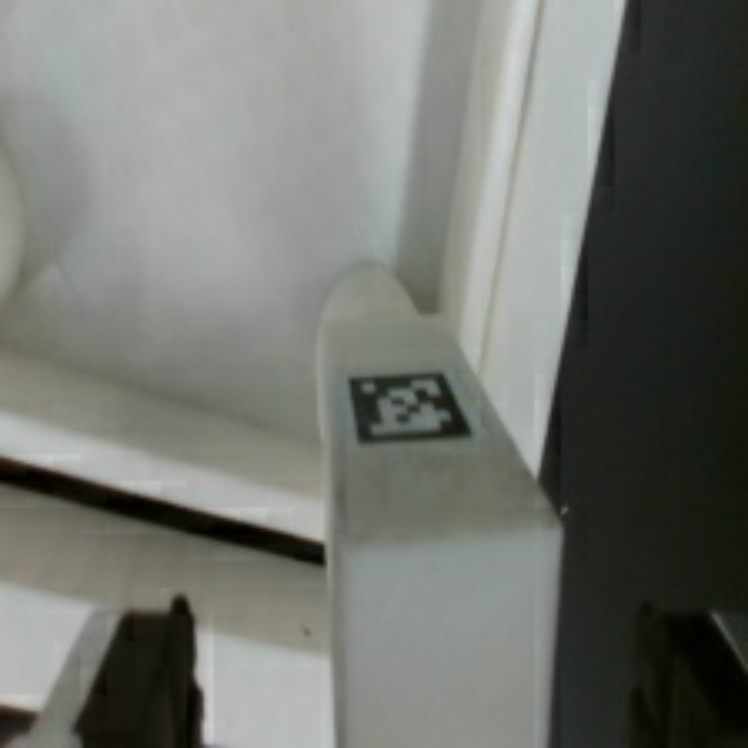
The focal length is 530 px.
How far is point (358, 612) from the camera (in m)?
0.067
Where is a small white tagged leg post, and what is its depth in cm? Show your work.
Pixel: (419, 502)
Edge pixels: (329, 515), (550, 506)
Apparent size = √((550 − 329)² + (515 − 506)²) = 221 px
Actual size ≈ 3.0 cm
Distance from the camera = focal length × actual size ÷ apparent size = 530 × 3.0 ÷ 221 = 7.2 cm
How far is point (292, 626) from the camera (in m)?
0.152
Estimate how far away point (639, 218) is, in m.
0.172
